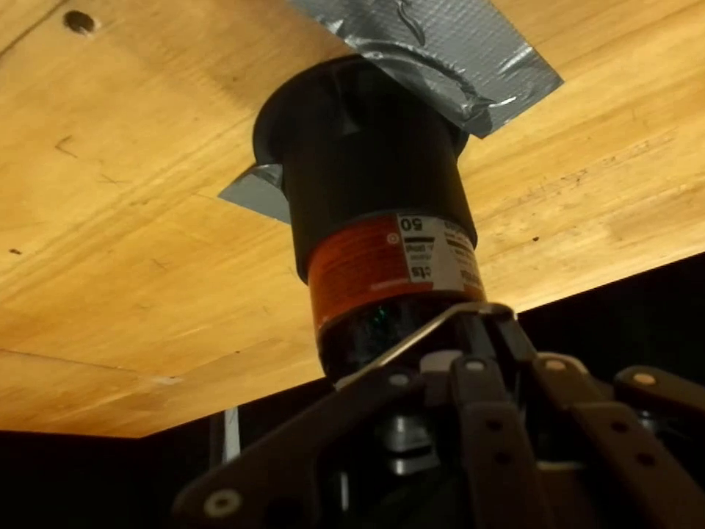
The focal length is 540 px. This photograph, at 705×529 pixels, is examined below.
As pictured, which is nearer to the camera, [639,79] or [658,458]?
[658,458]

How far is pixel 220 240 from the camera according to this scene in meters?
0.338

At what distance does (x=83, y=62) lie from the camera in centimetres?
21.2

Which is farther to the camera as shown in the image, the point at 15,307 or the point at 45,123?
the point at 15,307

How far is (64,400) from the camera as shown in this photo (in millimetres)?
552

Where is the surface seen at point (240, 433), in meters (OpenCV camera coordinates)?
(-0.194, 0.296, 0.955)

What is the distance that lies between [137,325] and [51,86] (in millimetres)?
243

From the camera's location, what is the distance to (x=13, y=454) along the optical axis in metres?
0.615

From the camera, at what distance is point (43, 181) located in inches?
10.60

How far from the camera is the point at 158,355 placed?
484 millimetres

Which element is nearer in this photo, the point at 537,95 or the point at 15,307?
the point at 537,95

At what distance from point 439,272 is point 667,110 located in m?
0.184

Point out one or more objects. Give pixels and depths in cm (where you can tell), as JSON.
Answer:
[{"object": "jar", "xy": [356, 265], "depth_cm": 20.2}, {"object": "thin pale rubber band", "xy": [418, 336]}, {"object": "black holder", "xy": [371, 169], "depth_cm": 21.8}]

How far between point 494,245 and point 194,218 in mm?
213

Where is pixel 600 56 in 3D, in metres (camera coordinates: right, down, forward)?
(0.114, -0.096, 0.242)

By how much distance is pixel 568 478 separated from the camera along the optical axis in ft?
0.291

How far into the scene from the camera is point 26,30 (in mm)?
198

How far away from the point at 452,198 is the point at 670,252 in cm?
33.2
